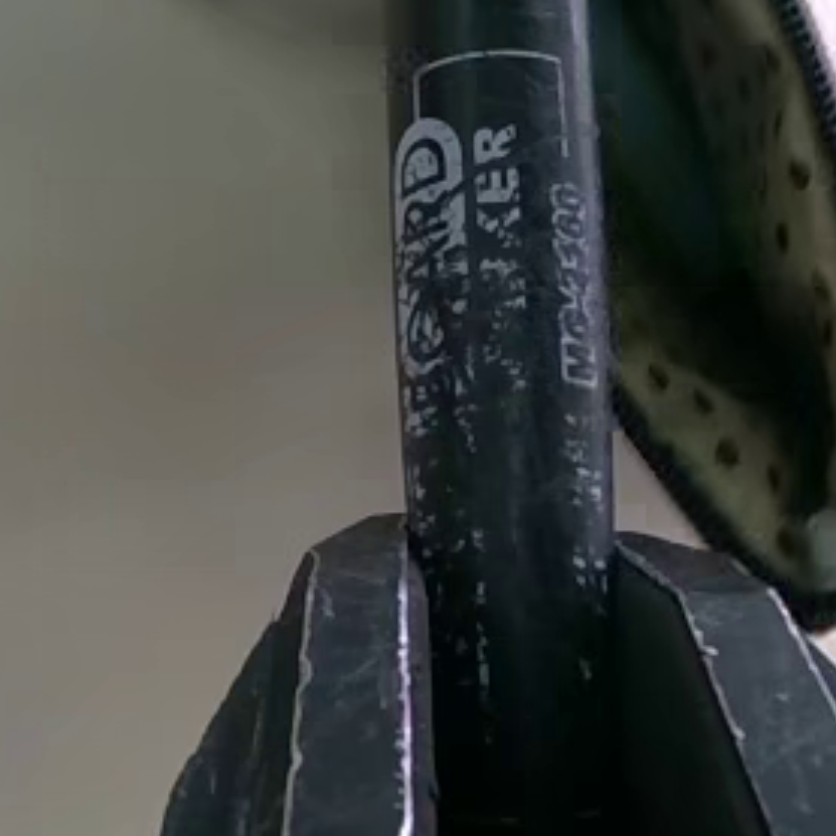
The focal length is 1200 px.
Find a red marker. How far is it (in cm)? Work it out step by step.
Pixel: (499, 402)
Edges: (408, 516), (610, 505)
Span in the image = sqrt((610 - 408)^2 + (516 - 505)^2) = 202 px
Actual span ≈ 1.5 cm
Depth = focal length * actual span / span in the image = 1200 * 1.5 / 202 = 8.9 cm
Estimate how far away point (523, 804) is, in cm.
8.2
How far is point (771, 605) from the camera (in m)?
0.078
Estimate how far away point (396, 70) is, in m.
0.100
